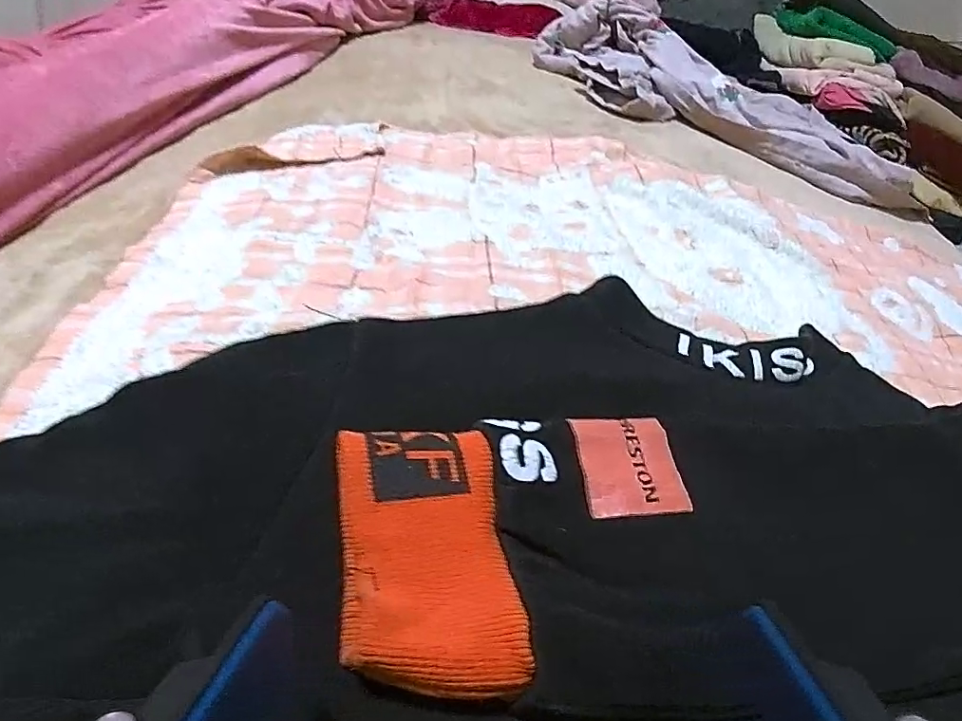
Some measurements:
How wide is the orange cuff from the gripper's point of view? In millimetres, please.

50 mm

